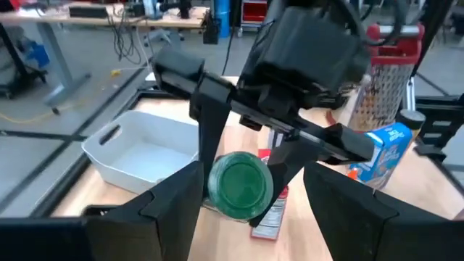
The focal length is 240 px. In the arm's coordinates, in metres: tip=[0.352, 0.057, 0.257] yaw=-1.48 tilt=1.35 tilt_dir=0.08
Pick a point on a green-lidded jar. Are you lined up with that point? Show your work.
Green-lidded jar: pixel (241, 185)
Spot straight below the gripper: below the picture
Error right in the picture ≈ -0.004 m
Error up in the picture ≈ 0.031 m
Picture right, in the arm's axes = (cos(yaw), sin(yaw)) = (cos(-1.48), sin(-1.48)) = (0.091, -0.996)
Picture up, in the arm's axes = (-sin(yaw), cos(yaw)) = (0.996, 0.091)
Move = error right × picture right + error up × picture up = -0.004 × (0.091, -0.996) + 0.031 × (0.996, 0.091) = (0.031, 0.007) m
Target = tip + move = (0.352, 0.057) + (0.031, 0.007) = (0.383, 0.064) m
Length of the move = √(0.031² + 0.007²) = 0.032 m
Lined up (within 0.02 m)? 0.032 ≥ 0.02, so no
